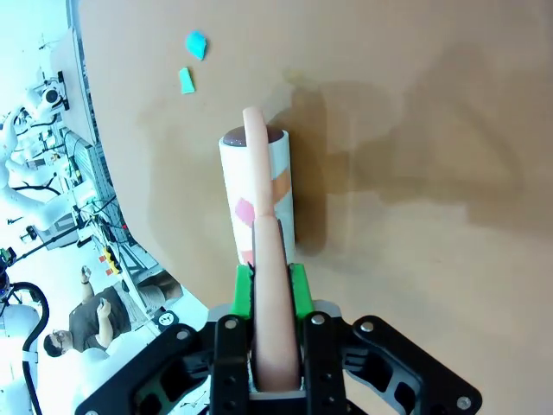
In the depth comparison of the point at (x=244, y=333) and the point at (x=319, y=207), the closer one is the point at (x=244, y=333).
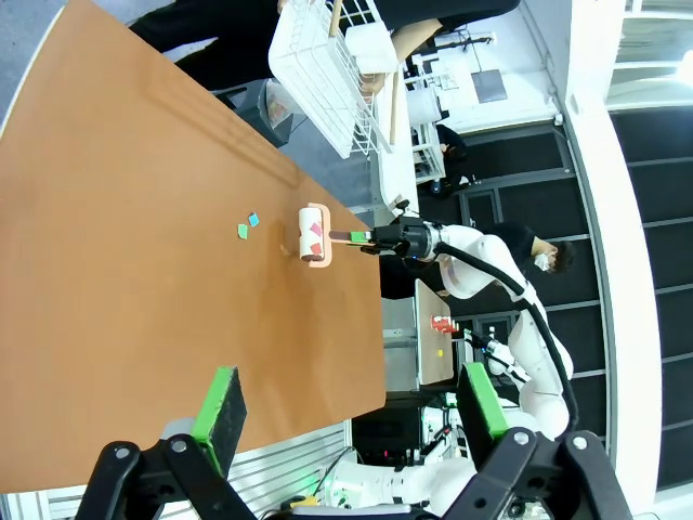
In the depth comparison of the point at (x=120, y=427) and the point at (x=427, y=144), the closer one is the point at (x=120, y=427).
